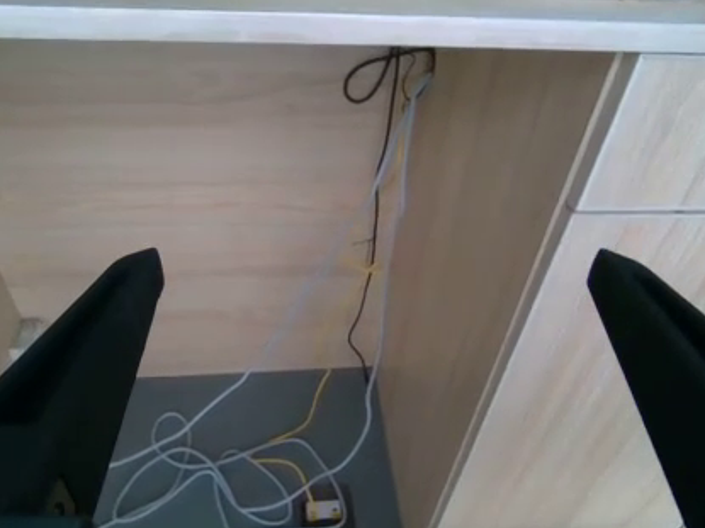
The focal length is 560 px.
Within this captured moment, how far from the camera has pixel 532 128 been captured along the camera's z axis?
544 millimetres

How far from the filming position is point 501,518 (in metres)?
0.90

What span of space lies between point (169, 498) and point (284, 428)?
0.28m

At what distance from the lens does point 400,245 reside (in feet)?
3.46

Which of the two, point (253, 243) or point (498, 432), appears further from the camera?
point (253, 243)

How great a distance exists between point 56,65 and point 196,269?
1.432ft

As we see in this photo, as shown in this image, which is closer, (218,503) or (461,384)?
(461,384)

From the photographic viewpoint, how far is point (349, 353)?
4.403ft

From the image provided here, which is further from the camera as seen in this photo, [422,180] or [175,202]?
[175,202]

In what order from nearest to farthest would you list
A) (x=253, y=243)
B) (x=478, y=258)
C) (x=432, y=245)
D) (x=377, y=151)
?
(x=478, y=258) → (x=432, y=245) → (x=377, y=151) → (x=253, y=243)

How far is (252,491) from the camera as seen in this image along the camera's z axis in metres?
1.14

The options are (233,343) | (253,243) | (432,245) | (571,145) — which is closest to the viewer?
(571,145)

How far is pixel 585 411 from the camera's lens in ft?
2.31

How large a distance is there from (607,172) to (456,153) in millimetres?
306

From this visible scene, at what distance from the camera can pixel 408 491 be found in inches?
41.65

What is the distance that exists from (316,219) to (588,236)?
0.64m

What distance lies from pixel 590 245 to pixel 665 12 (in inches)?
7.62

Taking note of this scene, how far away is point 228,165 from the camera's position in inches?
38.73

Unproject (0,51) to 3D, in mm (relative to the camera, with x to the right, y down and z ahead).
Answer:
(-513, -310, 825)

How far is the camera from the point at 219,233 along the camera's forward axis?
1075mm

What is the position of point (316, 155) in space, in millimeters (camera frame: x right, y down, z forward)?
(-60, -189, 990)

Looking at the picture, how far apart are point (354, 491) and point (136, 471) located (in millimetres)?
456

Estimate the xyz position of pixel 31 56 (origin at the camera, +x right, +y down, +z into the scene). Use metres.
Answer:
(-0.474, -0.306, 0.835)
